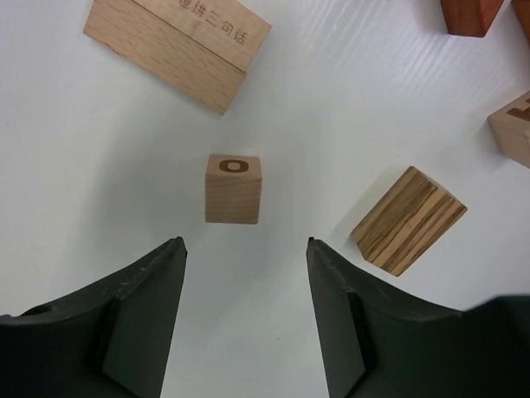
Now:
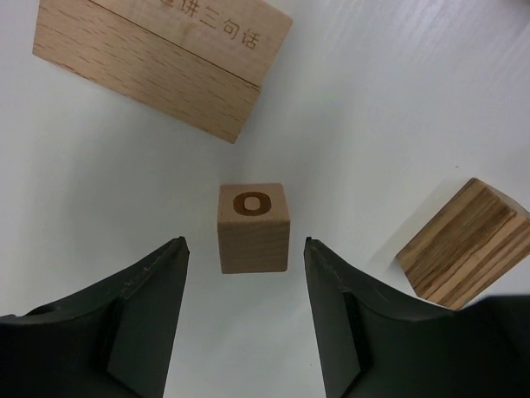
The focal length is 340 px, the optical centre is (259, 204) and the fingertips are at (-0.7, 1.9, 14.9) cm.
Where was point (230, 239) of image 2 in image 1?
[214, 190]
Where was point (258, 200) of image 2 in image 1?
[239, 165]
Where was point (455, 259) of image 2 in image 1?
[393, 226]
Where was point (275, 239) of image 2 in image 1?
[249, 194]
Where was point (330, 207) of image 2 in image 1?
[300, 183]
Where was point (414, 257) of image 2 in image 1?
[364, 230]
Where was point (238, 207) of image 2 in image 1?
[222, 167]
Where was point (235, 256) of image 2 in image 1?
[216, 206]
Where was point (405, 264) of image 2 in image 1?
[358, 236]
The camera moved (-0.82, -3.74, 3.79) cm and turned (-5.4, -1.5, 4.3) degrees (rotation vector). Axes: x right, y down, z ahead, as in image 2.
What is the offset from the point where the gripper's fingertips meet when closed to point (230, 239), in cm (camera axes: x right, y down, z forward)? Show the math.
Same point in image 1: (214, 190)
Lens distortion: small
With the camera's turn undone = (214, 190) rotated by (5.4, 1.5, -4.3) degrees = (221, 161)
Disparity in y = 161 - 239 = -78 px
Pixels from centre = 161 - 204 = -43 px
Depth = (focal length * move down - pixels from centre * move ahead) / disparity = (340 * (-3.74) - (-43) * 3.79) / (-78) = (-1271.6 - (-162.97)) / (-78) = -1108.63 / (-78) = 14.2 cm
Right of the camera = (x - centre x) * depth / focal length = (230 - 259) * 14.2 / 340 = -1.2 cm
Down from the camera = (y - centre y) * depth / focal length = (239 - 204) * 14.2 / 340 = 1.5 cm
Offset = (right, down, depth) - fingertips = (-1.2, 1.5, 14.2) - (-0.7, 1.9, 14.9) = (-0.5, -0.4, -0.7) cm
Between the fingers? yes
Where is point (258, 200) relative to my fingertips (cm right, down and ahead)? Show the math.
Same point in image 1: (239, 165)
Lens distortion: small
With the camera's turn undone = (239, 165) rotated by (5.4, 1.5, -4.3) degrees = (244, 133)
Disparity in y = 133 - 200 = -67 px
Pixels from centre = 133 - 204 = -71 px
Depth = (focal length * move down - pixels from centre * move ahead) / disparity = (340 * (-3.74) - (-71) * 3.79) / (-67) = (-1271.6 - (-269.09)) / (-67) = -1002.51 / (-67) = 15.0 cm
Right of the camera = (x - centre x) * depth / focal length = (258 - 259) * 15.0 / 340 = 0.0 cm
Down from the camera = (y - centre y) * depth / focal length = (200 - 204) * 15.0 / 340 = -0.2 cm
Offset = (right, down, depth) - fingertips = (0.0, -0.2, 15.0) - (-0.7, 1.9, 14.9) = (0.7, -2.1, 0.1) cm
Between the fingers? no
